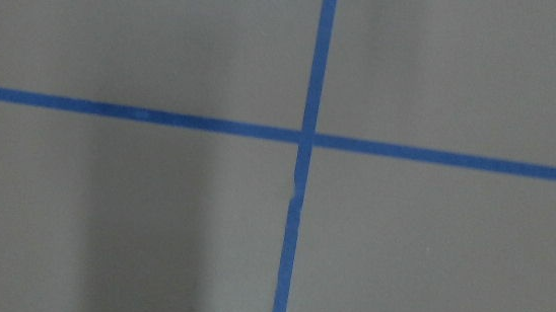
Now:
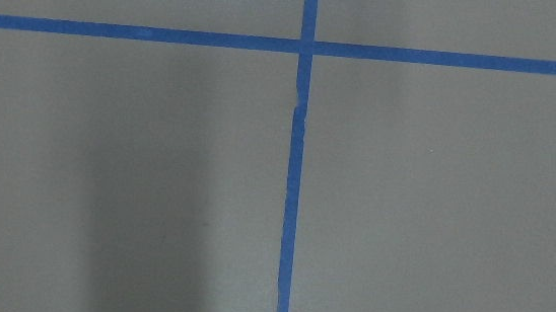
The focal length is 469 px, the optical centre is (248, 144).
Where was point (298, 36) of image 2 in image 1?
[299, 128]
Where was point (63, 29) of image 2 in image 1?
[59, 105]
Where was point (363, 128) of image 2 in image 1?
[360, 223]
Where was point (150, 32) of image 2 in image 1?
[148, 114]
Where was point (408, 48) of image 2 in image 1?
[410, 145]
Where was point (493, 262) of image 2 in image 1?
out of view
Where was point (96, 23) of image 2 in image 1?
[94, 101]
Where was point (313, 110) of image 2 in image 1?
[309, 202]
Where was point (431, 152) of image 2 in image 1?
[427, 251]
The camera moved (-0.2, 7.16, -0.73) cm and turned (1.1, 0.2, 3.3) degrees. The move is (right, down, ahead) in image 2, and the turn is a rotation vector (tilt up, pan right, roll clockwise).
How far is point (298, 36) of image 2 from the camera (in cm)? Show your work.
Match in image 1: (299, 128)
Lens distortion: small
Without the rotation = (299, 128) rotated by (-1.1, -0.2, -3.3) degrees = (297, 134)
Disparity in y = 134 - 36 = 98 px
Pixels from centre = 134 - 144 = -10 px
Depth = (focal length * move down - pixels from centre * move ahead) / disparity = (469 * 7.16 - (-10) * (-0.73)) / 98 = (3358.04 - 7.3) / 98 = 3350.74 / 98 = 34.2 cm
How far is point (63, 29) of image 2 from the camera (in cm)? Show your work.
Match in image 1: (59, 105)
Lens distortion: small
Without the rotation = (59, 105) rotated by (-1.1, -0.2, -3.3) degrees = (56, 125)
Disparity in y = 125 - 29 = 96 px
Pixels from centre = 125 - 144 = -19 px
Depth = (focal length * move down - pixels from centre * move ahead) / disparity = (469 * 7.16 - (-19) * (-0.73)) / 96 = (3358.04 - 13.87) / 96 = 3344.17 / 96 = 34.8 cm
